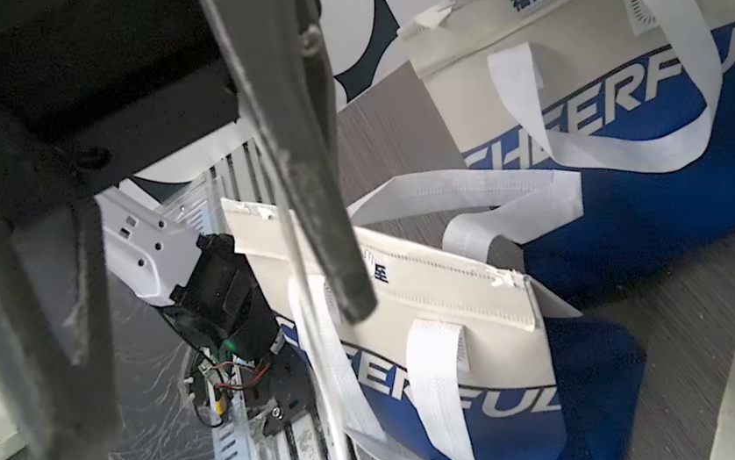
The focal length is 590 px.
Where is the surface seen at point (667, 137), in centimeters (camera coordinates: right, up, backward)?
(19.5, 5.7, -37.7)

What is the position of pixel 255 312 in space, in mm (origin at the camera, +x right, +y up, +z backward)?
(-110, -74, -588)

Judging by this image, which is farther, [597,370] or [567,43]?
[597,370]

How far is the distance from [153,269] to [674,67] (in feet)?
1.361

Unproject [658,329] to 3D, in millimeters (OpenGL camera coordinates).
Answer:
(220, -69, -448)

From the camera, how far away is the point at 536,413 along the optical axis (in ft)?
1.051

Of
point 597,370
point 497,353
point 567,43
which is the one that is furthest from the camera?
point 597,370

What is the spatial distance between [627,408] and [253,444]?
34.0 centimetres

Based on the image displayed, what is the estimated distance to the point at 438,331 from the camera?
0.282 meters

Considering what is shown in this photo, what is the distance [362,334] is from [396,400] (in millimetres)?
46

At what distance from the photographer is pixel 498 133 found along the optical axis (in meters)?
0.381

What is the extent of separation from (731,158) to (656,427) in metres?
0.179

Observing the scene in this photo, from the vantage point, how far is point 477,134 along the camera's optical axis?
38.2 centimetres

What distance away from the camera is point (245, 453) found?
0.581m

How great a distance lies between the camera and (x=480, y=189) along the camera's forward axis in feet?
1.239

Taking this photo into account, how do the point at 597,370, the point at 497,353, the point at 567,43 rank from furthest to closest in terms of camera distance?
the point at 597,370 > the point at 567,43 > the point at 497,353

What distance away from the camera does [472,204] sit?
37.8cm

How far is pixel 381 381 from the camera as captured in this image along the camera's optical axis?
35.3 cm

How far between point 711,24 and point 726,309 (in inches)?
7.93

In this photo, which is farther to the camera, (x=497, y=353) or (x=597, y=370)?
(x=597, y=370)

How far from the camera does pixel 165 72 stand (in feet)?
0.441
